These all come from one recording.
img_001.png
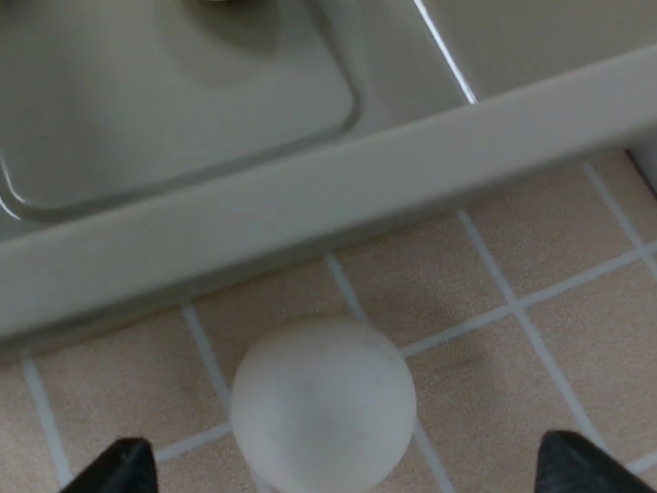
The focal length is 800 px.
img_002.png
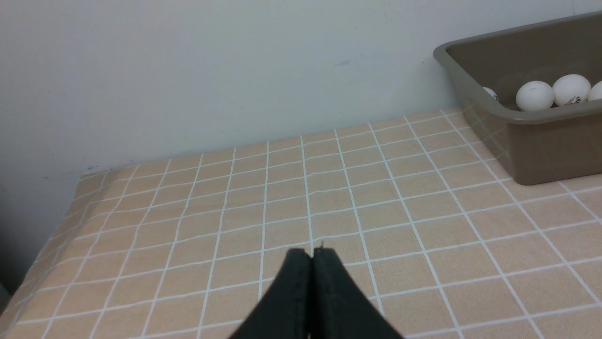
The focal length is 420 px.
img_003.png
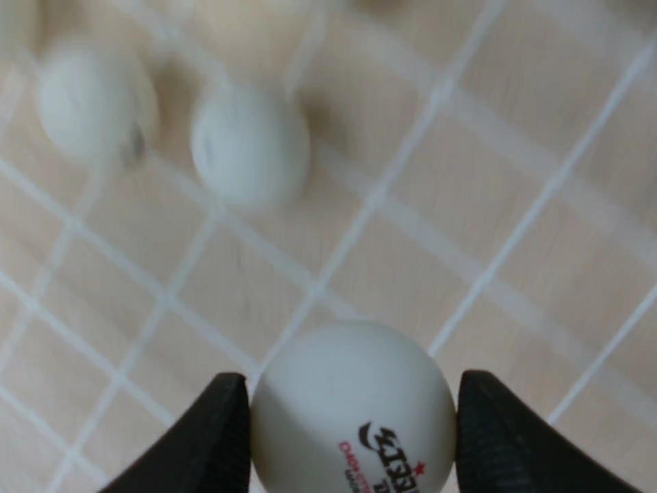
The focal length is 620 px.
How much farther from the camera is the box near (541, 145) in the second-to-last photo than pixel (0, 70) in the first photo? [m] 0.146 metres
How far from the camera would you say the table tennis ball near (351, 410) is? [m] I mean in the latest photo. 0.102 metres
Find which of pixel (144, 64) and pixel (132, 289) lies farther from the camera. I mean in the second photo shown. pixel (144, 64)
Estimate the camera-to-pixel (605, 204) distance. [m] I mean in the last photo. 0.208 metres
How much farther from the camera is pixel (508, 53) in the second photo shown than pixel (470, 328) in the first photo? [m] 0.316 metres
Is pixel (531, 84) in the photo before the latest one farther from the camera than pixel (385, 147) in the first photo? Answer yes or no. yes
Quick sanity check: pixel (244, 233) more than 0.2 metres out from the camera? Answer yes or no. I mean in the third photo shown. yes
